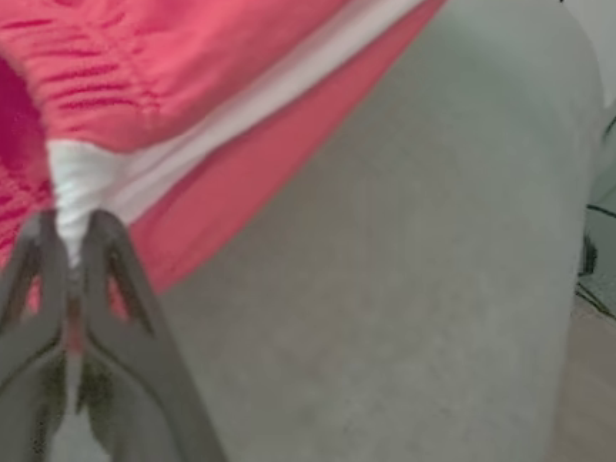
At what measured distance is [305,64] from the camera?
0.14m

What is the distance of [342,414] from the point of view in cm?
17.4

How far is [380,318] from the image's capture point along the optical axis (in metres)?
0.20

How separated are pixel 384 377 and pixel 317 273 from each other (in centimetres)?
3.0

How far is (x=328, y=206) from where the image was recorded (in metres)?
0.22

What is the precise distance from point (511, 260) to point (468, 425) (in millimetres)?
75

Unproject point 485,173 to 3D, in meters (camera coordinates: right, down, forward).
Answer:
(0.061, -0.022, 0.285)

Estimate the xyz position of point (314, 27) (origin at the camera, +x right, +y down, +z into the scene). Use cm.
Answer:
(0.1, -3.9, 13.9)

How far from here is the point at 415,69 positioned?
31.3 cm

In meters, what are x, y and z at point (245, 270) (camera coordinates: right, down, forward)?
(-0.015, 0.010, 0.180)

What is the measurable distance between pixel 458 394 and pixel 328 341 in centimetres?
4.0

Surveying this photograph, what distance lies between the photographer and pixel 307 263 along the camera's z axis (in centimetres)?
19.7

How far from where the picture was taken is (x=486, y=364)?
0.22m

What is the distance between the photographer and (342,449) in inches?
6.61

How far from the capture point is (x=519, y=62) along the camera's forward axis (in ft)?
1.26

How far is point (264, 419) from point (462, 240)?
11.3cm

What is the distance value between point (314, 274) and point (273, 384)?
39 mm
